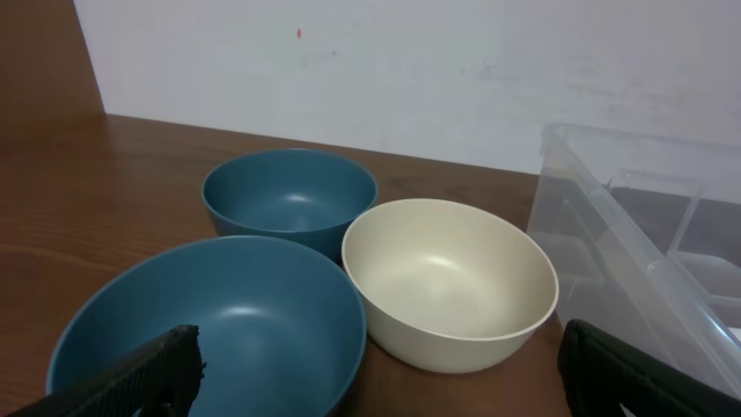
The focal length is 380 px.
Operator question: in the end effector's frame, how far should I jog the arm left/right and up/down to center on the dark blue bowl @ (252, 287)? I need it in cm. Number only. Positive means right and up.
[-9.5, -11.5]
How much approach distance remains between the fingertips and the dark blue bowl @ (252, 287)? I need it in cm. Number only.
16.9
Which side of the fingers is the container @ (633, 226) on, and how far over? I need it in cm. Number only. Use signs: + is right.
15.8
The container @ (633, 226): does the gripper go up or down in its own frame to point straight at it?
down
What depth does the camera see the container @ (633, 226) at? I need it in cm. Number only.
22.6
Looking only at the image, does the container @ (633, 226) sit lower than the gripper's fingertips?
no
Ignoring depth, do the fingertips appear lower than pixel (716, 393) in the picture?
no
